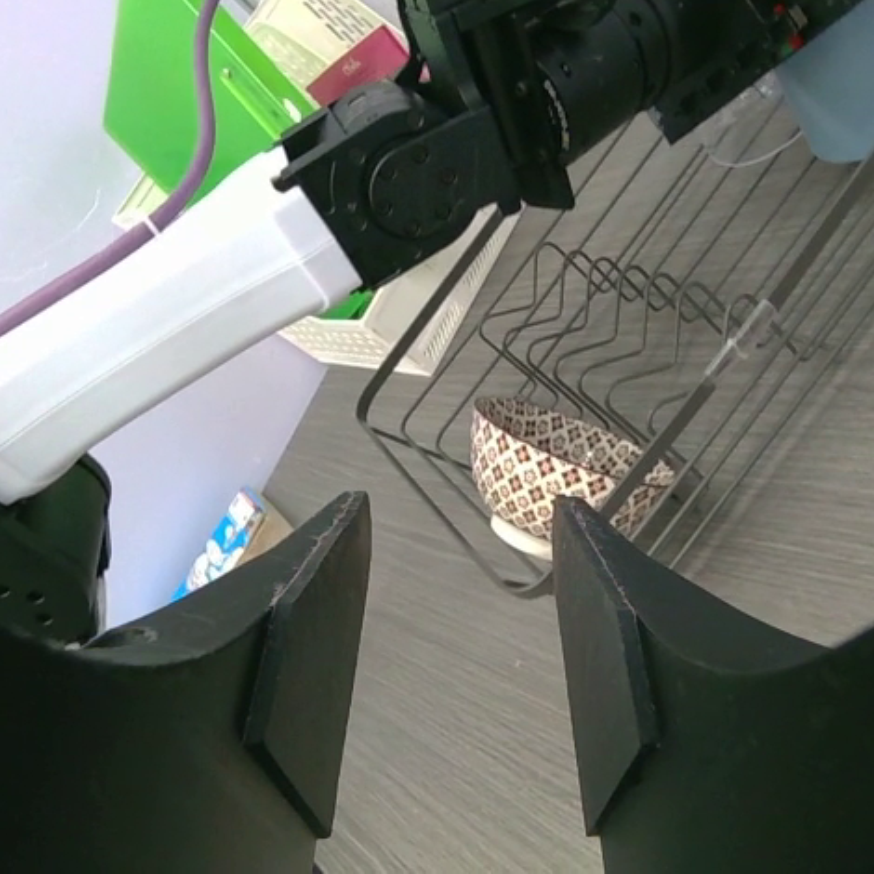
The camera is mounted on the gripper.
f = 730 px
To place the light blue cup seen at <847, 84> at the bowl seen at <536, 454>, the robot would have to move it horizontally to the left in the image.
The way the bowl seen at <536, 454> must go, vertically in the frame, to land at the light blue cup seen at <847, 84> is up.
